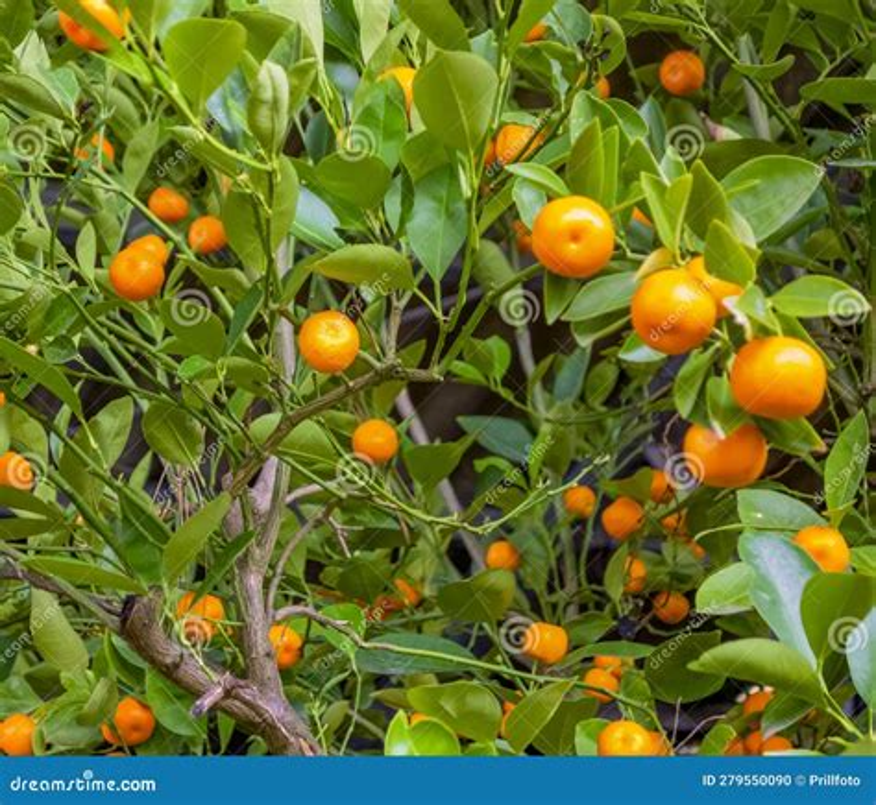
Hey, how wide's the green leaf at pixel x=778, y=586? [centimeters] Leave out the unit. 3.1
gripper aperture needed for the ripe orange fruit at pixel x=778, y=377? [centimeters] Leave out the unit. 3.9
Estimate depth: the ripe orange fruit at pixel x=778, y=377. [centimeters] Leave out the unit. 85.9
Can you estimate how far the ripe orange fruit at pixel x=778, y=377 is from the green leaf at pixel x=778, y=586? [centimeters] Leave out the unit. 11.6
